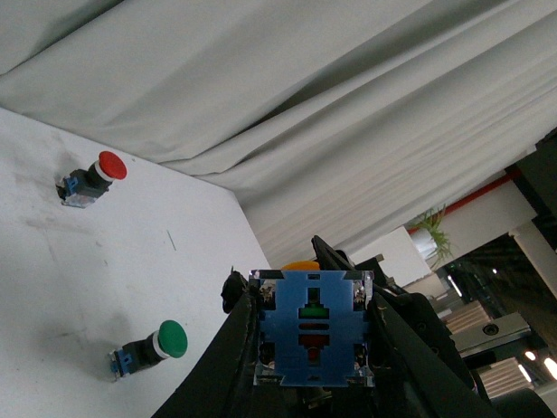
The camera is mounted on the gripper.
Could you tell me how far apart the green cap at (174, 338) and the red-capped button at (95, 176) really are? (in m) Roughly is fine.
0.20 m
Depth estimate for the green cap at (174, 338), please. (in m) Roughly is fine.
0.36 m
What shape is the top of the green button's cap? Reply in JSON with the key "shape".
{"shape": "round"}
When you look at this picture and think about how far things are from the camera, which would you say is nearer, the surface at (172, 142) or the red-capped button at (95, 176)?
The red-capped button at (95, 176)
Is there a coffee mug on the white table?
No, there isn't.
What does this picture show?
A black gripper holds a part with a blue face above a white table, where two push buttons, one red and one green, lie near a pale grey curtain.
